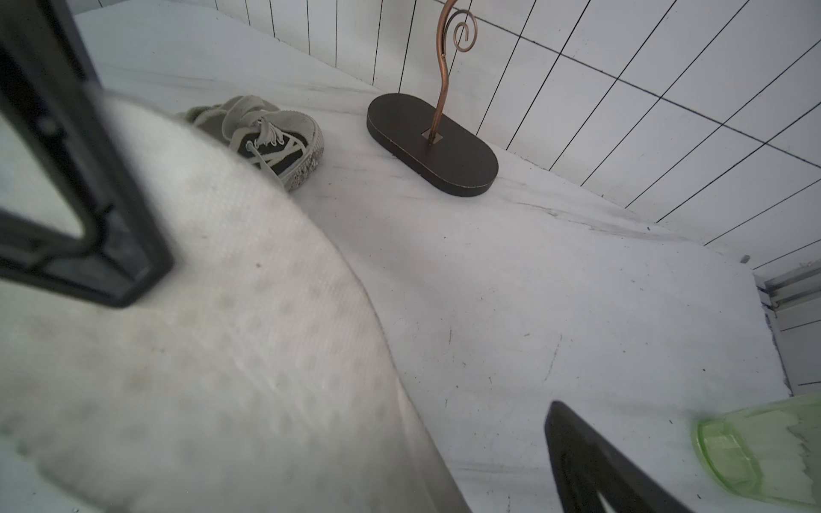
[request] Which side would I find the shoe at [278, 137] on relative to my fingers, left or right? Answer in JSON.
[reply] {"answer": "left"}
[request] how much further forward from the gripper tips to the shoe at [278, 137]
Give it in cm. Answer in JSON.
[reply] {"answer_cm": 28}
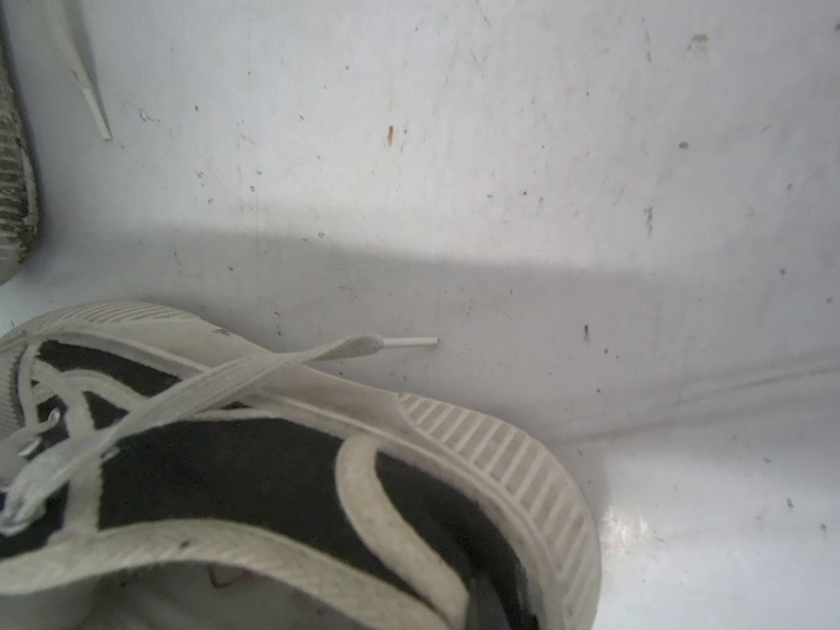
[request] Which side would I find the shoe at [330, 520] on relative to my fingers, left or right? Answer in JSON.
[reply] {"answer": "left"}
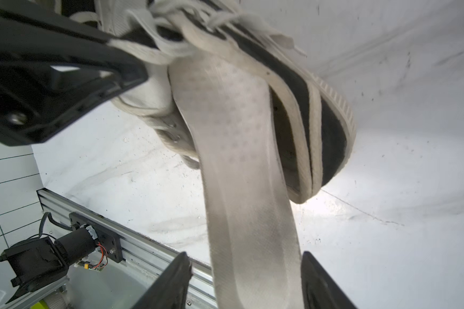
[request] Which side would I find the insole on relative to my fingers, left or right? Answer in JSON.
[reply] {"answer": "left"}
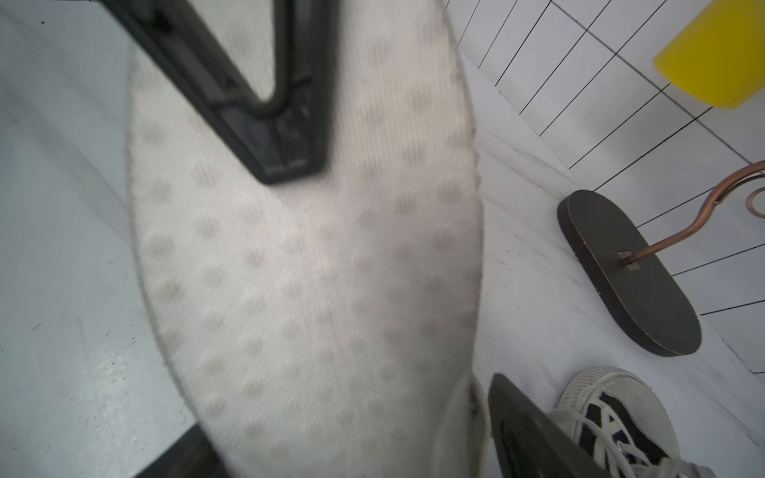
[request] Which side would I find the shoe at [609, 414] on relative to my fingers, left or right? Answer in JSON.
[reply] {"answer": "right"}
